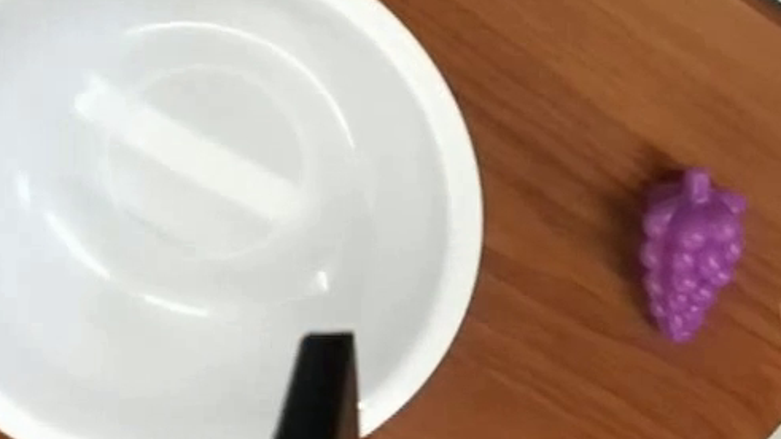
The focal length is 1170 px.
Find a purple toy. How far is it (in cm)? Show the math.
Pixel: (691, 252)
Endpoints: (644, 249), (735, 261)
Size in pixels = √((735 - 644)² + (261 - 249)²) = 92 px
Physical size ≈ 3.6 cm
Distance from the camera = focal length × physical size / size in pixels = 1170 × 3.6 / 92 = 45.8 cm
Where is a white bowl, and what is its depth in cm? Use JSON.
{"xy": [167, 156], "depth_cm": 46.2}
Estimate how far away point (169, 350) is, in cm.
48.1
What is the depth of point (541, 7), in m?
0.449
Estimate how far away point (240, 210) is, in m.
0.472
